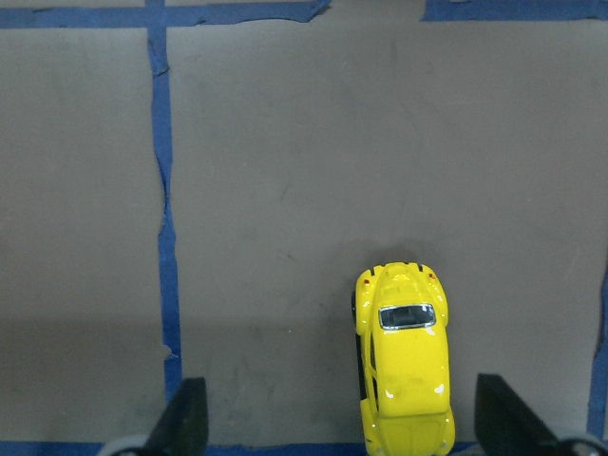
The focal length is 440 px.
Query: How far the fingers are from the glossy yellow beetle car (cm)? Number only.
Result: 6.5
